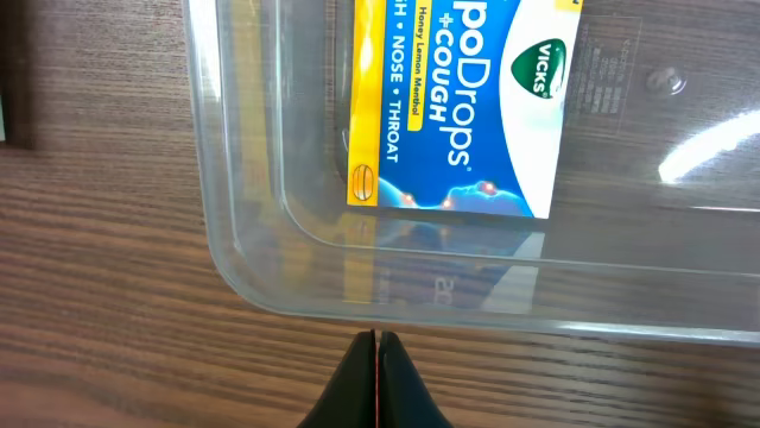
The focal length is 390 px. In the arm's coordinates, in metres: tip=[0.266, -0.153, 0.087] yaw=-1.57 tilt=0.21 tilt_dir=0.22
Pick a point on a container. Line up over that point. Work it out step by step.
Container: pixel (637, 266)
Going straight down, the gripper lands at: (388, 235)
Offset right in the picture ≈ 0.122 m
Offset up in the picture ≈ -0.013 m
Picture right, in the arm's axes = (cos(yaw), sin(yaw)) = (cos(-1.57), sin(-1.57)) = (0.001, -1.000)
Picture up, in the arm's axes = (-sin(yaw), cos(yaw)) = (1.000, 0.001)
Move = offset right × picture right + offset up × picture up = 0.122 × (0.001, -1.000) + (-0.013) × (1.000, 0.001) = (-0.013, -0.122) m
Target = tip + move = (0.266, -0.153) + (-0.013, -0.122) = (0.253, -0.275) m
Distance to move = √((-0.013)² + (-0.122)²) = 0.123 m
Lined up before the move (within 0.02 m)? 0.123 ≥ 0.02, so no
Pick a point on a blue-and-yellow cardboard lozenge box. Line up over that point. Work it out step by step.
Blue-and-yellow cardboard lozenge box: pixel (463, 61)
Going straight down, the gripper lands at: (388, 235)
Offset right in the picture ≈ 0.026 m
Offset up in the picture ≈ 0.076 m
Picture right, in the arm's axes = (cos(yaw), sin(yaw)) = (cos(-1.57), sin(-1.57)) = (0.001, -1.000)
Picture up, in the arm's axes = (-sin(yaw), cos(yaw)) = (1.000, 0.001)
Move = offset right × picture right + offset up × picture up = 0.026 × (0.001, -1.000) + 0.076 × (1.000, 0.001) = (0.076, -0.026) m
Target = tip + move = (0.266, -0.153) + (0.076, -0.026) = (0.342, -0.179) m
Distance to move = √(0.076² + (-0.026)²) = 0.080 m
Lined up before the move (within 0.02 m)? 0.080 ≥ 0.02, so no
